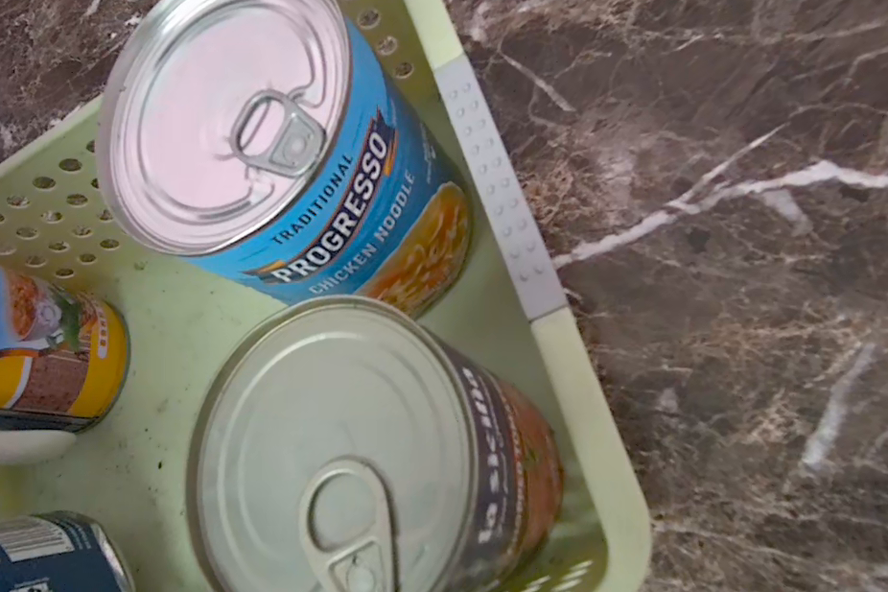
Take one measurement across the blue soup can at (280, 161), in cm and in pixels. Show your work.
True size ≈ 7.9 cm
Opposite edges: (158, 250), (391, 83)
Size in the image = √((391 - 158)² + (250 - 83)²) = 287 px
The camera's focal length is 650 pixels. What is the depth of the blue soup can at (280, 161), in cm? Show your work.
Distance = focal length × true size / size in the image = 650 × 7.9 / 287 = 17.9 cm
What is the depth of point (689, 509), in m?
0.216
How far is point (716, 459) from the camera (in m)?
0.217
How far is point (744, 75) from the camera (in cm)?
24.4
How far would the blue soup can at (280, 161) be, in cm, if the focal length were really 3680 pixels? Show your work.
Distance = focal length × true size / size in the image = 3680 × 7.9 / 287 = 101.3 cm
